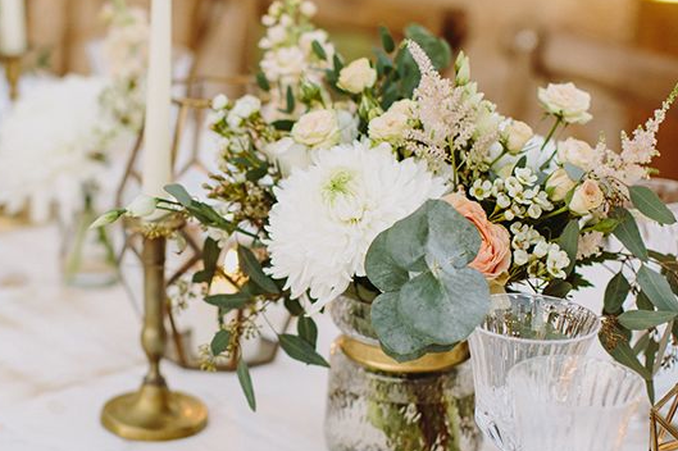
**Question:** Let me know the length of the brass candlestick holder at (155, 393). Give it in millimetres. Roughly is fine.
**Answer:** 163

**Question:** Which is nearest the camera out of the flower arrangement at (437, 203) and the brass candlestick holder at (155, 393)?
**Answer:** flower arrangement

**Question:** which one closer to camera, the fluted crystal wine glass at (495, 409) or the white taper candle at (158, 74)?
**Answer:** fluted crystal wine glass

